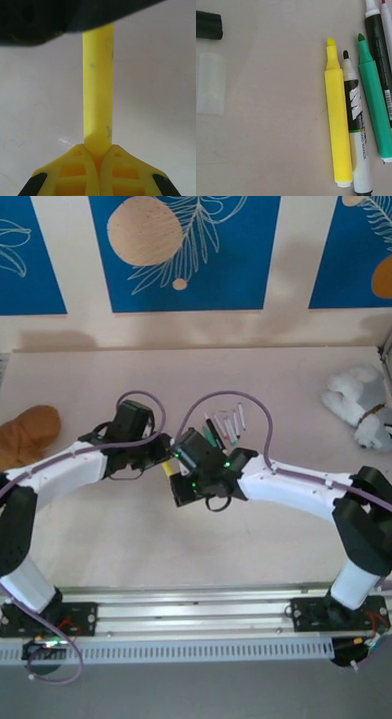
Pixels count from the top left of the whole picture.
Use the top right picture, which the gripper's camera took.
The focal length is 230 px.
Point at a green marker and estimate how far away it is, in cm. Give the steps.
Pixel: (375, 103)
Endpoints: (360, 33), (389, 162)
Size in the image = √((389 − 360)² + (162 − 33)²) = 132 px
True size ≈ 12.3 cm
Distance from the camera = focal length × true size ÷ size in the image = 230 × 12.3 ÷ 132 = 21.4 cm
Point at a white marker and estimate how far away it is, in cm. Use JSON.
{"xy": [358, 143], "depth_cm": 19.6}
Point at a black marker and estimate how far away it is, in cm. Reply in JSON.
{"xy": [382, 62], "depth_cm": 21.3}
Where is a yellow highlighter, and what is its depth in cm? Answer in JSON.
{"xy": [337, 114], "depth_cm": 18.8}
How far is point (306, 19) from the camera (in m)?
0.181
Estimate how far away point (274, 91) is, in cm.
16.8
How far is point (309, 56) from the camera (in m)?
0.183
